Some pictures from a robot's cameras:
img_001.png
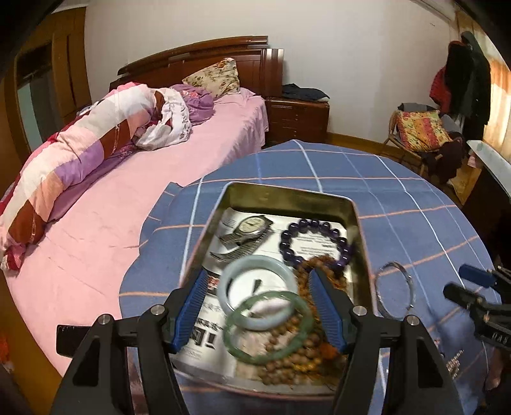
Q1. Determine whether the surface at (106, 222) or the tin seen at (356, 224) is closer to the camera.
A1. The tin seen at (356, 224), it seems.

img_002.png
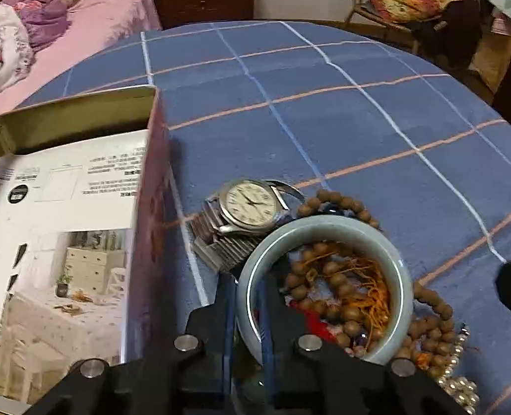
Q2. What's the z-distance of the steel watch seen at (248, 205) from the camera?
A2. About 0.164m.

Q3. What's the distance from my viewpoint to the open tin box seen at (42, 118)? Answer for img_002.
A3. About 0.186m.

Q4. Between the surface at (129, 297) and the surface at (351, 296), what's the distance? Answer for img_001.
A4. Close to 0.227m.

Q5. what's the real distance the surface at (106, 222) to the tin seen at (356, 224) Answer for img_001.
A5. ~0.583m

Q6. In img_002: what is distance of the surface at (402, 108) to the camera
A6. I'd say 0.247m.

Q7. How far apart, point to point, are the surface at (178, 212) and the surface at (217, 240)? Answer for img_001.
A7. Just about 0.077m.

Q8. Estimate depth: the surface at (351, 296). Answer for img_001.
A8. Depth: 0.166m.

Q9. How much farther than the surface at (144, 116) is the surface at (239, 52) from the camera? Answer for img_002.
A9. That's about 0.097m.

